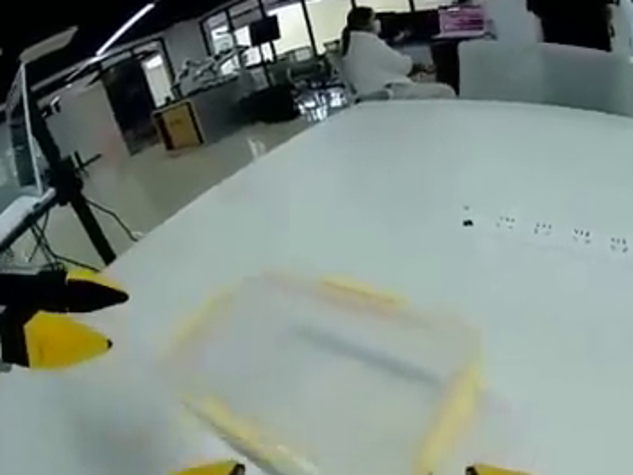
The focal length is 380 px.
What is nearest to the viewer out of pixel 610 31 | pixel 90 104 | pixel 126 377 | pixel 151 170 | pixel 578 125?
pixel 126 377

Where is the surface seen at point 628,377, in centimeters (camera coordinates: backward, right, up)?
(-17.8, 21.3, -9.0)

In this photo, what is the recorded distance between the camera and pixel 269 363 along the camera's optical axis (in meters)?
0.288

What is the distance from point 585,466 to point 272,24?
4395mm

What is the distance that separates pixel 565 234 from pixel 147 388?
1.425 ft

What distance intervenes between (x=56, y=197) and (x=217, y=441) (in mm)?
592

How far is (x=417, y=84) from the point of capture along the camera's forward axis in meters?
1.963

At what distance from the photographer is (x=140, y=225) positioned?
2.597 m

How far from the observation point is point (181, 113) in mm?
4239

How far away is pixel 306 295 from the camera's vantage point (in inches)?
13.79

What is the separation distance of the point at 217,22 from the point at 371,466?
6.308 m

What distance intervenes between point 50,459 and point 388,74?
84.72 inches

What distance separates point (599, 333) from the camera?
21.7cm

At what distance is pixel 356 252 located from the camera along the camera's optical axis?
0.391 metres

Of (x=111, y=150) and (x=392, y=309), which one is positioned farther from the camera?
(x=111, y=150)

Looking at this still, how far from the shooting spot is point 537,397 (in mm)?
196

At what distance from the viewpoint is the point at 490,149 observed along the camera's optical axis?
55.9 cm

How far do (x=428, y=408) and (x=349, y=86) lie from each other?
2.090 m

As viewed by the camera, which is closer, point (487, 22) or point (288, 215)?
point (288, 215)

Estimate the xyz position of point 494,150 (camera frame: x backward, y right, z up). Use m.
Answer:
(-0.550, 0.283, 0.148)

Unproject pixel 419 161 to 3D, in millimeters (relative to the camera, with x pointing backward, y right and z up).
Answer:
(-571, 159, 123)

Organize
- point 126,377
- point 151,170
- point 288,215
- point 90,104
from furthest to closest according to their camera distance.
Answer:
point 90,104 > point 151,170 > point 288,215 > point 126,377

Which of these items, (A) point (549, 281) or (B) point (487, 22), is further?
(B) point (487, 22)
